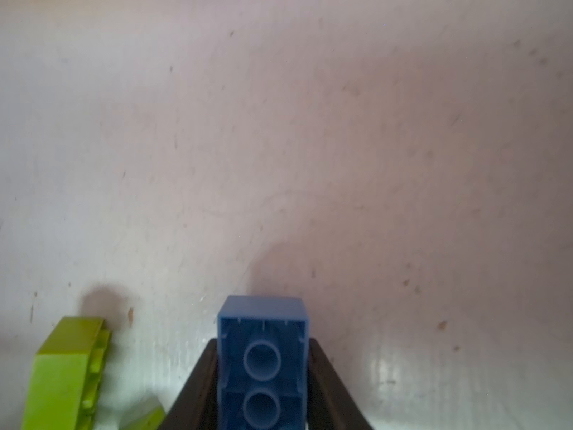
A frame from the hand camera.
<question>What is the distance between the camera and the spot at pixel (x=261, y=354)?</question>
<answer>8.4 centimeters.</answer>
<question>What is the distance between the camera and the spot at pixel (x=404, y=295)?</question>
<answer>10.9 centimeters.</answer>
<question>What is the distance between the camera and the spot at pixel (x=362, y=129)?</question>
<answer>11.1 centimeters.</answer>
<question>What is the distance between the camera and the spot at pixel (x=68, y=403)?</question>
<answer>9.5 centimeters.</answer>
